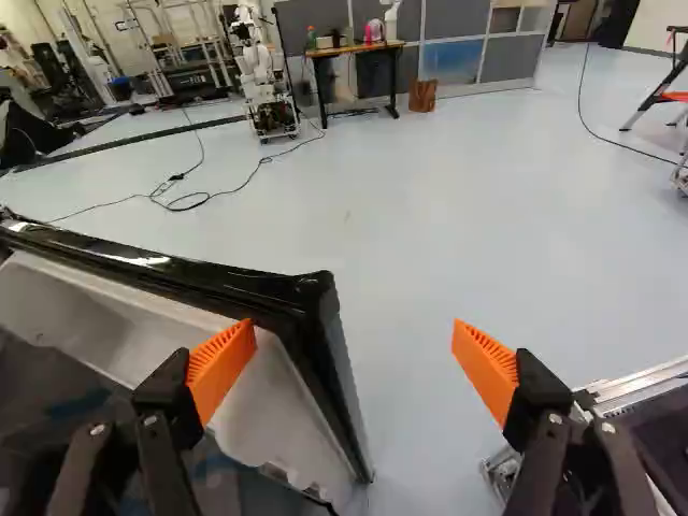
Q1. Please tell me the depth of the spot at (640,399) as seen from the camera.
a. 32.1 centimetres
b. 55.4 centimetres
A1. a. 32.1 centimetres

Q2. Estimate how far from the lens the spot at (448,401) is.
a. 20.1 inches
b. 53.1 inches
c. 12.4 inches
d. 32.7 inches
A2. d. 32.7 inches

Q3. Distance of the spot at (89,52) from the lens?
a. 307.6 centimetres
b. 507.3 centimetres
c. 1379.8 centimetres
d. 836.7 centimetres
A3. b. 507.3 centimetres

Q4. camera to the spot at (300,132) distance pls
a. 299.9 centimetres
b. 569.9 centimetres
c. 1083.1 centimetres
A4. a. 299.9 centimetres

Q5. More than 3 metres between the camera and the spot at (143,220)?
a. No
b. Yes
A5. a. No

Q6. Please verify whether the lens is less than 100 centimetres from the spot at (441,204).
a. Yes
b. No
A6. b. No

